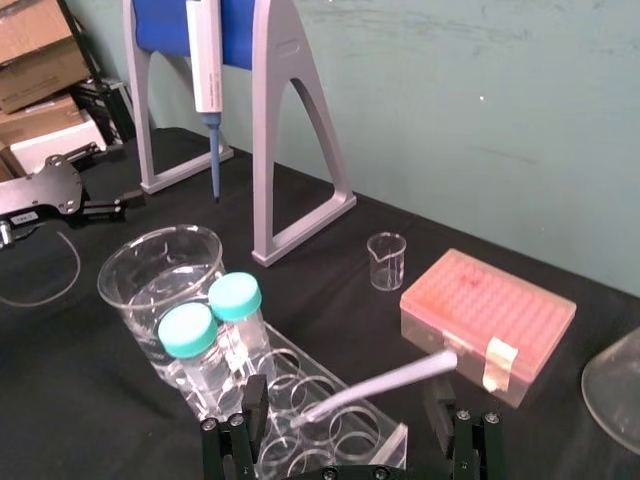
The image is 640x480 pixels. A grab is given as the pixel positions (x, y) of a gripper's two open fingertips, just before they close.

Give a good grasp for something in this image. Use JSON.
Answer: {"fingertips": [[358, 266], [414, 266]]}

